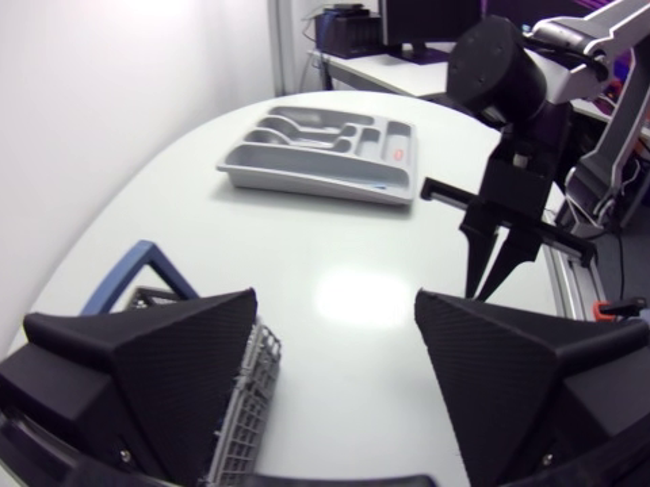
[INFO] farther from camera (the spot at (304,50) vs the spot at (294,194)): the spot at (304,50)
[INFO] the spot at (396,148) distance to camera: 633 millimeters
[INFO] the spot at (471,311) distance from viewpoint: 70 millimeters
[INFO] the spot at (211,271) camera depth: 439 millimeters
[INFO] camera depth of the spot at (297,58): 1245 millimeters
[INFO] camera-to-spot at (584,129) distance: 1383 millimeters
